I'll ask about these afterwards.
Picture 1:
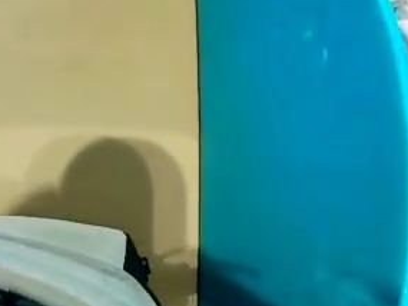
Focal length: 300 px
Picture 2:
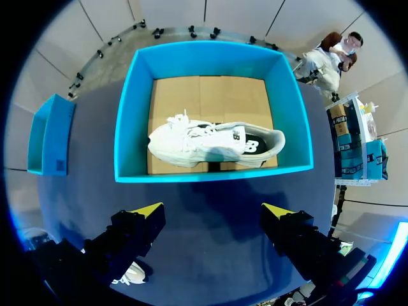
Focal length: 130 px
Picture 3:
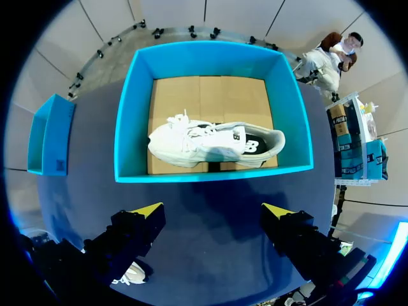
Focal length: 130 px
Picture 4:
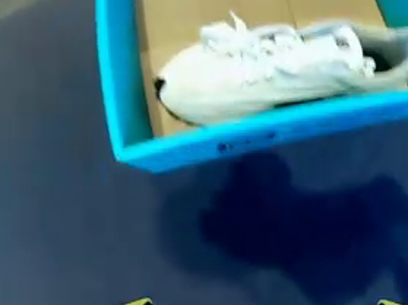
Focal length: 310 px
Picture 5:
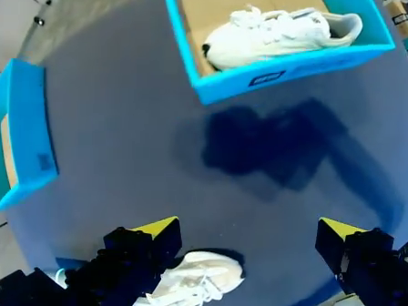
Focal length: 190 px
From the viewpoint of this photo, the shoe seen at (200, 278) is 31 centimeters away.
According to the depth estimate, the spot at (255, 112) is 34 centimeters from the camera.
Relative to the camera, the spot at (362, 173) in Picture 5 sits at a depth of 33 centimeters.
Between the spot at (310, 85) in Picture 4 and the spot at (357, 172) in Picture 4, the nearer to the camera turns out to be the spot at (310, 85) in Picture 4.
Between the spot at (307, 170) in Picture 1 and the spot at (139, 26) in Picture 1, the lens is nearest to the spot at (307, 170) in Picture 1.
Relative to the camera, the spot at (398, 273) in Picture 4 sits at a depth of 33 centimeters.
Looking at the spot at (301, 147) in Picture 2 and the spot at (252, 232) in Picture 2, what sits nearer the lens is the spot at (301, 147) in Picture 2.
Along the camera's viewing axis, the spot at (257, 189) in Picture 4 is 36 centimeters out.
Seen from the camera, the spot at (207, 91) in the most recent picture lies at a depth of 24 centimeters.
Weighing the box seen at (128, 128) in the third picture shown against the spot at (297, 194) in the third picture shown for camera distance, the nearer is the box seen at (128, 128) in the third picture shown.
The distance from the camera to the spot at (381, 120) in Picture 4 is 33 centimeters.
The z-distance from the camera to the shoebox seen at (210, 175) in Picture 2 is 20 centimeters.
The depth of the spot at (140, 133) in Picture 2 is 28 centimeters.
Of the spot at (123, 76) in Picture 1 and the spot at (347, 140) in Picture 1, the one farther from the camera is the spot at (123, 76) in Picture 1.
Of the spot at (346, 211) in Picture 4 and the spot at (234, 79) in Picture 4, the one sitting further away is the spot at (346, 211) in Picture 4.
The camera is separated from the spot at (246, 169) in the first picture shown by 14 centimeters.
